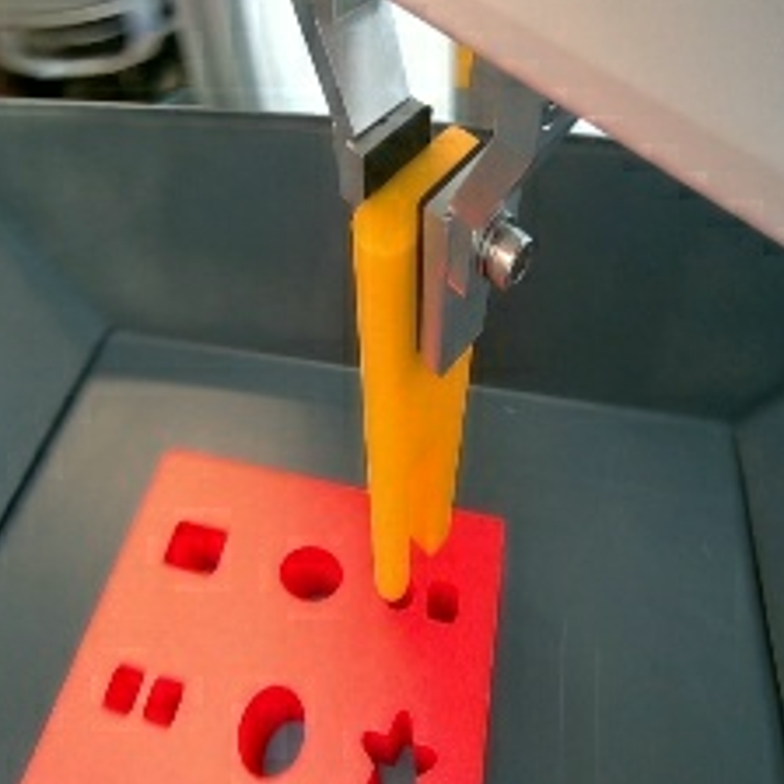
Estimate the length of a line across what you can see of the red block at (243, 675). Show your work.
Physical span ≈ 22.8 cm
Edges: (75, 661), (487, 696)
Apparent span = √((487 - 75)² + (696 - 661)²) = 413 px
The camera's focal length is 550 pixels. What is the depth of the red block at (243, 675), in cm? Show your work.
Distance = focal length × physical span / apparent span = 550 × 22.8 / 413 = 30.4 cm
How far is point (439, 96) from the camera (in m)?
0.420
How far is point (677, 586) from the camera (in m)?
0.356
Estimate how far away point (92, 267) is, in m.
0.465
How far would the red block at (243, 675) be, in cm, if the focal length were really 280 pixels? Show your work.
Distance = focal length × physical span / apparent span = 280 × 22.8 / 413 = 15.5 cm
